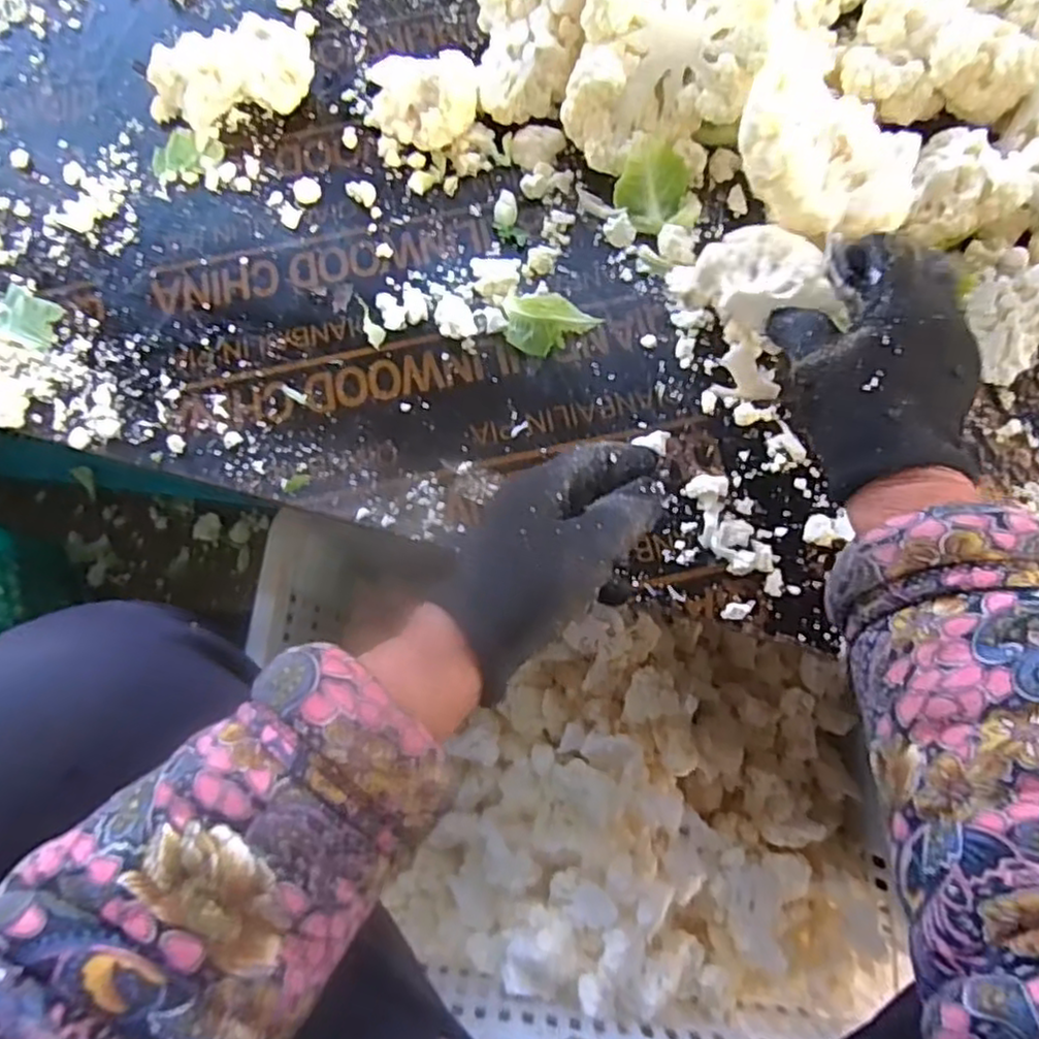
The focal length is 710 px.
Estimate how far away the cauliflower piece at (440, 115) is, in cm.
51.3
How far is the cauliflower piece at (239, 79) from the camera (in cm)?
53.6
